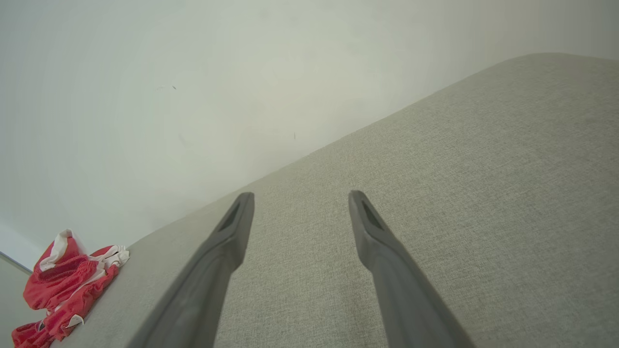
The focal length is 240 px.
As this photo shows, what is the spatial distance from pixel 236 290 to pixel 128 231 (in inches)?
31.62

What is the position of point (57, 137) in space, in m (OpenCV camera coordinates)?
(-0.729, -0.161, 0.645)

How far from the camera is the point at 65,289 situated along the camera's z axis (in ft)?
1.419

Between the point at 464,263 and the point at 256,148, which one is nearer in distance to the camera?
the point at 464,263

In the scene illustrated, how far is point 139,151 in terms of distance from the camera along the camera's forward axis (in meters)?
0.661

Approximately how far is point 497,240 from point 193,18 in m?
0.642

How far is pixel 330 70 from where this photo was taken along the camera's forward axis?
1.747 ft

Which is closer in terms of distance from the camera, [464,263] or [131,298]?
[464,263]

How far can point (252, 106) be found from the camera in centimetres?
58.1

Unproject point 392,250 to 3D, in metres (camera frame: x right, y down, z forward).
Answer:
(0.027, 0.019, 0.079)

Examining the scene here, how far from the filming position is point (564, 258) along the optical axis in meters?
0.146

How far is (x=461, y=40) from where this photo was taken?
487mm

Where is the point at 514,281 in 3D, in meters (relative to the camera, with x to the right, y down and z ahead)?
(0.134, 0.058, 0.152)

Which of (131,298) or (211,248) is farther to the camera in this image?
(131,298)

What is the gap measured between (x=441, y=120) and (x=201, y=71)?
0.520m

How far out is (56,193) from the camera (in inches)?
29.78

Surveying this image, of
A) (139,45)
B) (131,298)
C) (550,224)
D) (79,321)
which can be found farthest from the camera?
(139,45)

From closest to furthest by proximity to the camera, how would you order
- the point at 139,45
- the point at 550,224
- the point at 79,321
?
the point at 550,224
the point at 79,321
the point at 139,45

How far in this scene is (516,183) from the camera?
0.198 m

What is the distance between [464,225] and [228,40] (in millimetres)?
567

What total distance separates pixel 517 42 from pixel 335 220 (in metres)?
0.579

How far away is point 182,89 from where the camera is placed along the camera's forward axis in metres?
0.565
